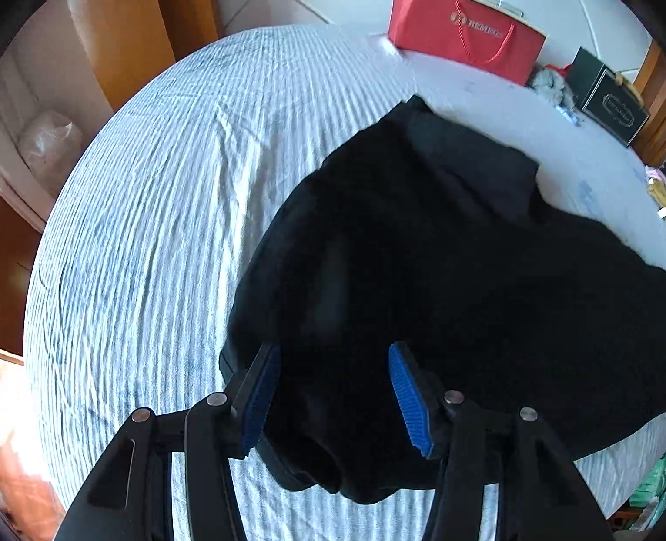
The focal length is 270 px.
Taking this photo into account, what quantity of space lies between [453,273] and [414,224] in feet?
0.13

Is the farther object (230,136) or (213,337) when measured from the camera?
(230,136)

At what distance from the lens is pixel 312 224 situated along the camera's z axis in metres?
0.15

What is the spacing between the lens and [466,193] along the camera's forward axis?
17.4 cm

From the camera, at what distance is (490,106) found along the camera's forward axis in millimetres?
265

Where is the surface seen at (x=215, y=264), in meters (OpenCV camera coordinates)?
(-0.077, -0.004, 0.164)

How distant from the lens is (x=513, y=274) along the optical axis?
15.1cm

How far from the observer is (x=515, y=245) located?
0.521ft

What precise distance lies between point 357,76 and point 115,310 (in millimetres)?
355

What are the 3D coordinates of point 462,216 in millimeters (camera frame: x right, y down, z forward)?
(89, -37, 167)

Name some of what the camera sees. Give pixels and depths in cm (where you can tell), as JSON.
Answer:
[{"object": "bed", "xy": [152, 210], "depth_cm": 18.3}, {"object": "red paper bag", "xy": [466, 35]}, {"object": "dark green box", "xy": [609, 100]}, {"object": "black garment", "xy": [422, 266], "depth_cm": 15.1}]

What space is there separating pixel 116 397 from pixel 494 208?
304 millimetres

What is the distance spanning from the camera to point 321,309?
0.430ft

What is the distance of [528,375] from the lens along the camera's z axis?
0.408 feet

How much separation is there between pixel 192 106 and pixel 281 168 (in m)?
0.18

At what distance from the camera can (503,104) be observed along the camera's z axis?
27.4 cm

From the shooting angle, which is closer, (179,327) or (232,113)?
(179,327)

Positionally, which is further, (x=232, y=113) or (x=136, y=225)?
(x=232, y=113)
